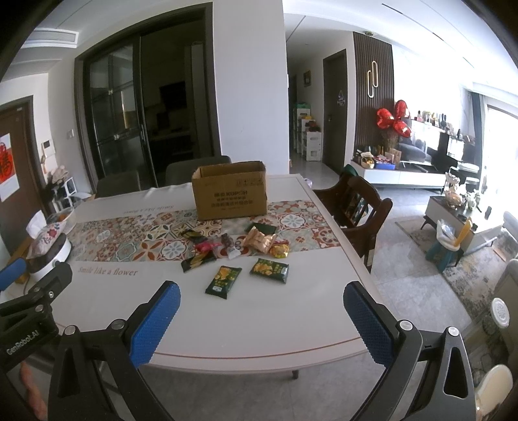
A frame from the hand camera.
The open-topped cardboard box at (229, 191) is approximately 9.0 in in width.
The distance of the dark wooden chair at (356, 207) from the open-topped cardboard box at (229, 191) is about 21.4 in.
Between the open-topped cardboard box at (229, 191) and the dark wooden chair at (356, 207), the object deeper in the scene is the dark wooden chair.
